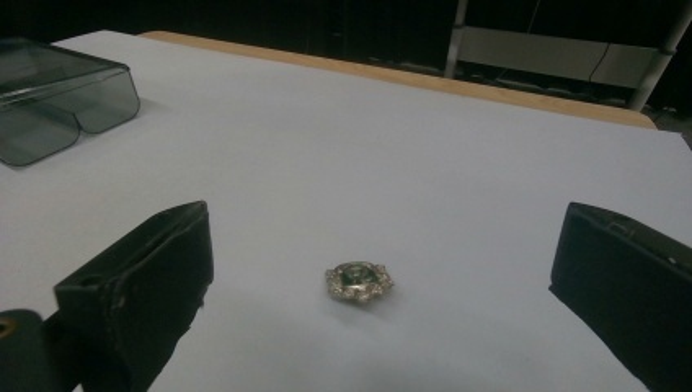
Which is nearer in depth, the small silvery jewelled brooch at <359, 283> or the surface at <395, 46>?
the small silvery jewelled brooch at <359, 283>
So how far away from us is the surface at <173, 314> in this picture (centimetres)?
7.0 cm
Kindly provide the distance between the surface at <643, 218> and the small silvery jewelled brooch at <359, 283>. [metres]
0.206 m
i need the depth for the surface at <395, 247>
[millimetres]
218 mm
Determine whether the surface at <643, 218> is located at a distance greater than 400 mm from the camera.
no
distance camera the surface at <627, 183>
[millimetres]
270 mm
